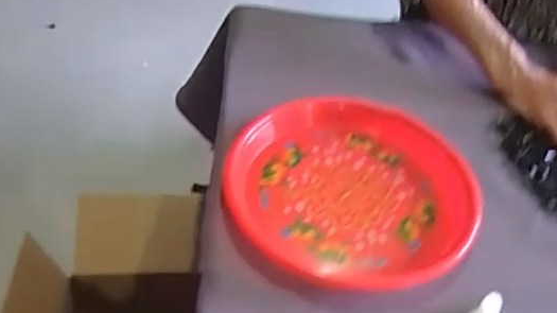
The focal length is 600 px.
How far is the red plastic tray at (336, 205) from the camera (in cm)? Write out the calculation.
Edge pixels: (221, 196), (482, 196)
Actual size ≈ 25.8 cm
Size in pixels = 482 − 221 = 261 px
Depth = focal length × actual size ÷ size in pixels = 600 × 25.8 ÷ 261 = 59.3 cm
